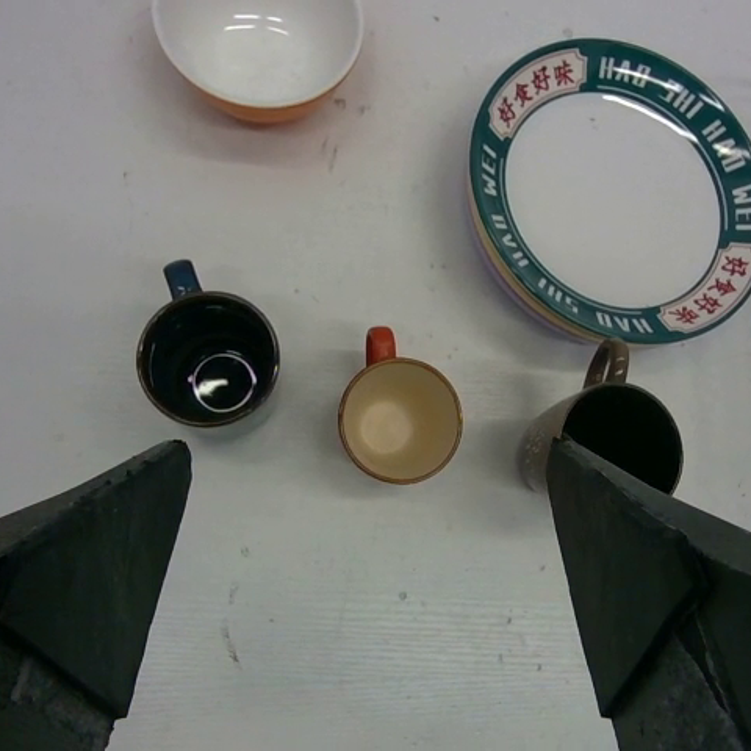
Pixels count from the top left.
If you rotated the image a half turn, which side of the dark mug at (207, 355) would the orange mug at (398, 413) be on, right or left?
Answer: Left
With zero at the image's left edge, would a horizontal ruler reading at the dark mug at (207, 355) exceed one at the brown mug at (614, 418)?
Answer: No
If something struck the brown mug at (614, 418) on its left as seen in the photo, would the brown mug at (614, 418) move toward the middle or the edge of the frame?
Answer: The edge
